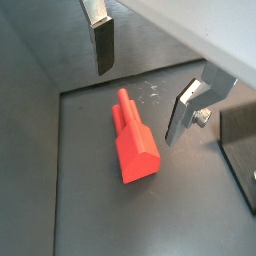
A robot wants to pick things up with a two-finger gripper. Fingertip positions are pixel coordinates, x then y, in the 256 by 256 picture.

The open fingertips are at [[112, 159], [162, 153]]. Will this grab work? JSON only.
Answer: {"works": true}

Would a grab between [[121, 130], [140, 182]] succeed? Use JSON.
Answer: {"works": true}

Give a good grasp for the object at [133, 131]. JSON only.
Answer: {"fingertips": [[111, 161], [161, 142]]}

